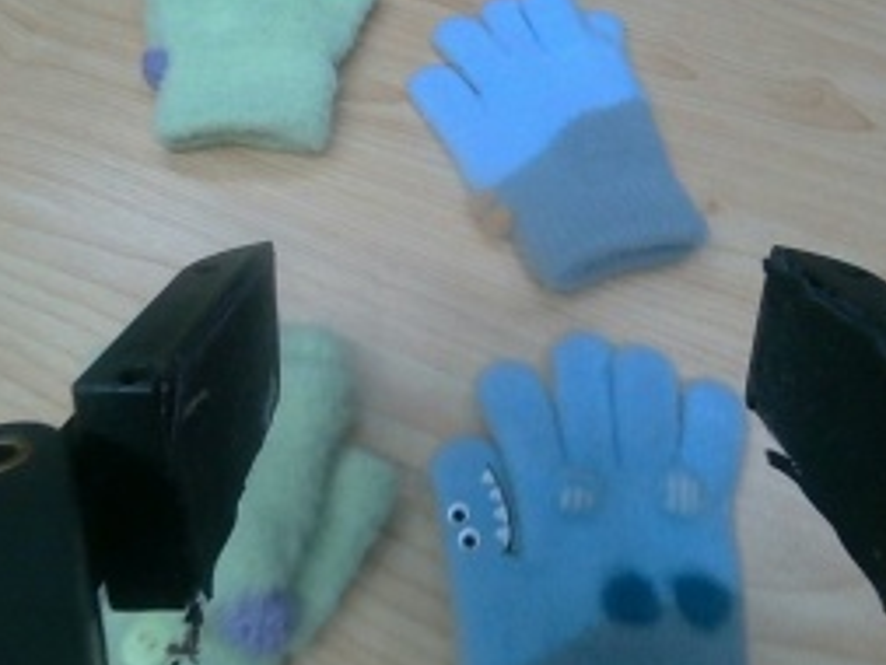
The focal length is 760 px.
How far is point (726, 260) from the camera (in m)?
0.25
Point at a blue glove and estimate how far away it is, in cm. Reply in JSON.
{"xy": [530, 103], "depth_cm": 26.7}
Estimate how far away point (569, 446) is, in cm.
20.5
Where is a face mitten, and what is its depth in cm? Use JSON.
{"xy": [586, 502], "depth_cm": 19.7}
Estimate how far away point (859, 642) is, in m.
0.19
